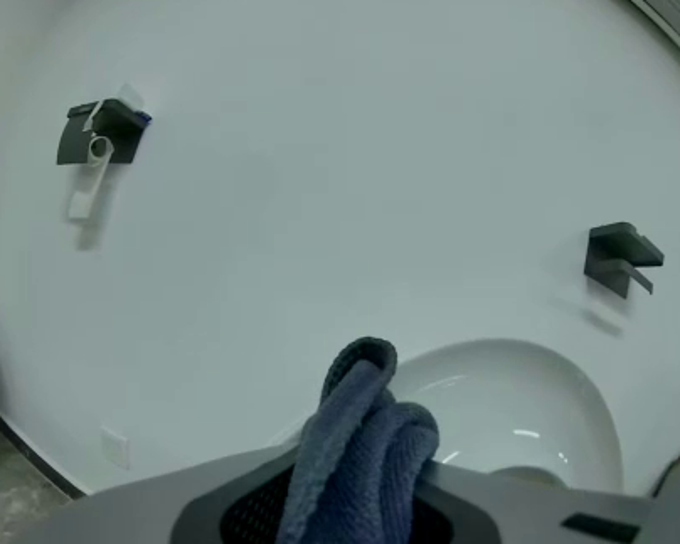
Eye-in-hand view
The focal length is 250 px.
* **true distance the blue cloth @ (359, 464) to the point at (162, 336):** 19.0 in
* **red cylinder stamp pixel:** no red cylinder stamp in view
